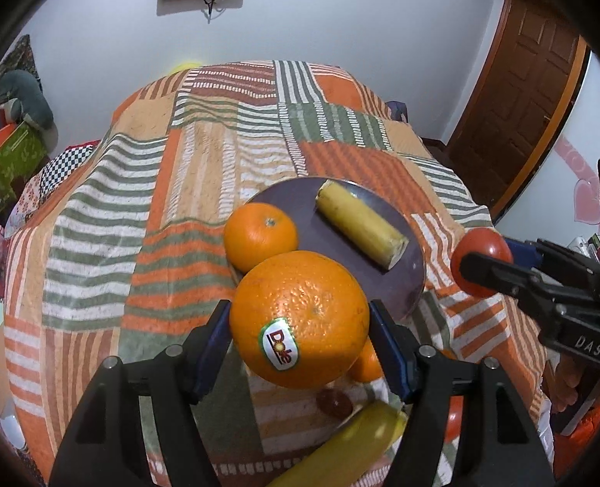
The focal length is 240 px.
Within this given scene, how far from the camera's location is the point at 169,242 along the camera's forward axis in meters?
0.204

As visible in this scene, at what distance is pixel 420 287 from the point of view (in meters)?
0.199

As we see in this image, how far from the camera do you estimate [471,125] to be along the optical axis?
1448mm

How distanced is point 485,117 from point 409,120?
709mm

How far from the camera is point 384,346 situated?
85 millimetres

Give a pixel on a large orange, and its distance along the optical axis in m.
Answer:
(299, 320), 0.085 m

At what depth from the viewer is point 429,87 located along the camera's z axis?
4.297 ft

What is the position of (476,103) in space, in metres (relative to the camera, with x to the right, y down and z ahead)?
(1.475, -1.174, 1.304)

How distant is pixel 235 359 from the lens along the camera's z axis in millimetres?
155

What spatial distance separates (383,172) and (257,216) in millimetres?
223

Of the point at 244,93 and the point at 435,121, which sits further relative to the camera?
the point at 435,121

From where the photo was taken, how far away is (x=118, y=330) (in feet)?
0.469

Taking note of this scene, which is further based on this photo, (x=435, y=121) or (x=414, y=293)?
(x=435, y=121)

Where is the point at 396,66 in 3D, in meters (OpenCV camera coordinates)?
(0.627, -1.157, 1.136)

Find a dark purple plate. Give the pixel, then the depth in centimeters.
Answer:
[301,209], 25.6 centimeters

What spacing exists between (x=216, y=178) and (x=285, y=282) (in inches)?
8.59

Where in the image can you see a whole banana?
(339,448)

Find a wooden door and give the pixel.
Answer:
[524, 90]

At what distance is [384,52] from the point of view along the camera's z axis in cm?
103.8

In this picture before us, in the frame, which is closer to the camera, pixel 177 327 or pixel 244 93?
pixel 177 327

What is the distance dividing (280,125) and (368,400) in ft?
1.338
